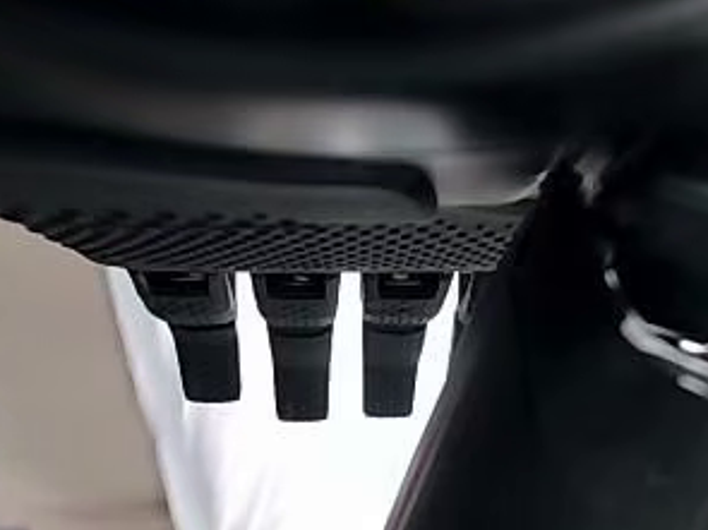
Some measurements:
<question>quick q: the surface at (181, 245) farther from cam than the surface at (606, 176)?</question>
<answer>yes</answer>
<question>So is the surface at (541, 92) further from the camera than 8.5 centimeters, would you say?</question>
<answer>no</answer>
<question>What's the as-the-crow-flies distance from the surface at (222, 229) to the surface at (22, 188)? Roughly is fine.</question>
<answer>2 centimeters</answer>
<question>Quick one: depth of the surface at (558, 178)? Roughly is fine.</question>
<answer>7 centimeters</answer>
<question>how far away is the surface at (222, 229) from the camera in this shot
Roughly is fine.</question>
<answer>8 centimeters</answer>
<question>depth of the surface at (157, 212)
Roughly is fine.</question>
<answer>8 centimeters</answer>
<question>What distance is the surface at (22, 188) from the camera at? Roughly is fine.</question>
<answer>7 centimeters</answer>
